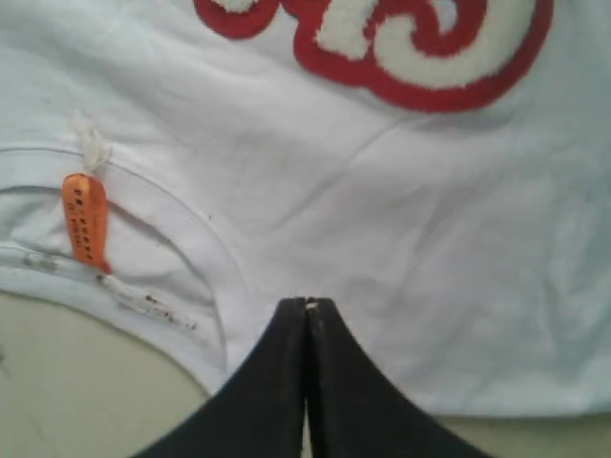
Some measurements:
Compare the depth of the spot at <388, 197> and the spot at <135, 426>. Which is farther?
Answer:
the spot at <135, 426>
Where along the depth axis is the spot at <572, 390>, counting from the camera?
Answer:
roughly 8.8 inches
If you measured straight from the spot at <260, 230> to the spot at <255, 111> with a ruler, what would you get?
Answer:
roughly 2.2 inches
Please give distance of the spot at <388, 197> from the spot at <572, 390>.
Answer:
roughly 5.0 inches
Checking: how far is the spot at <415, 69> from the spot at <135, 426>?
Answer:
roughly 8.9 inches
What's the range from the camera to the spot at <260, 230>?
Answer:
roughly 8.8 inches
